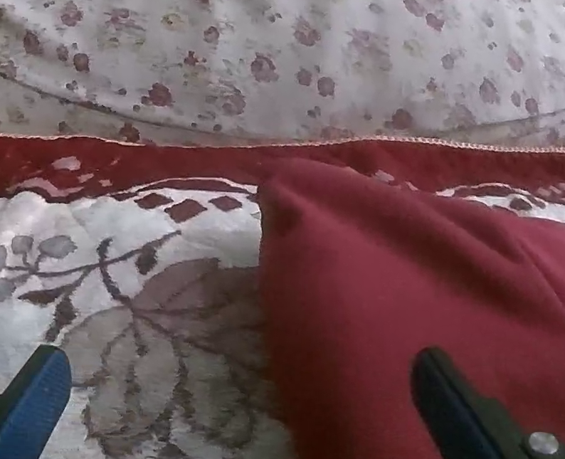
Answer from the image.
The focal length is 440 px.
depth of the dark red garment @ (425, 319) 17.4 centimeters.
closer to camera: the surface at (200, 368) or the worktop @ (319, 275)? No worktop in this image.
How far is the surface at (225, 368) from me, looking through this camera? 21.1 centimeters.
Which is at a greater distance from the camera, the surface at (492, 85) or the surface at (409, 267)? The surface at (492, 85).
